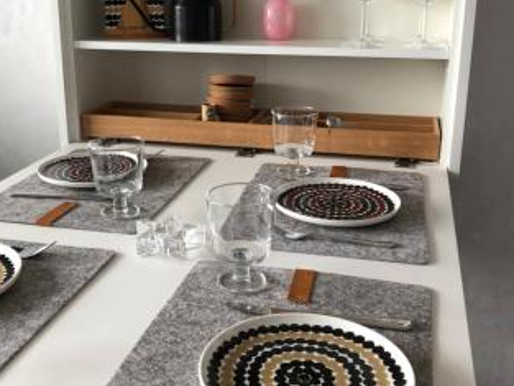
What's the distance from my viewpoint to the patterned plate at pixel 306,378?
976 millimeters
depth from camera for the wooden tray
1808 millimeters
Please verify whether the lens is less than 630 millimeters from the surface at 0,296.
no
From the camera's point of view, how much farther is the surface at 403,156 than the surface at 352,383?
773 millimeters
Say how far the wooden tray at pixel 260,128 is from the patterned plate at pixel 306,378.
875 millimeters
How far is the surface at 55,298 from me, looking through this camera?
1158 millimeters
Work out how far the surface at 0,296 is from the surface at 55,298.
62 millimeters
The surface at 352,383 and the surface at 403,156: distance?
827 millimeters
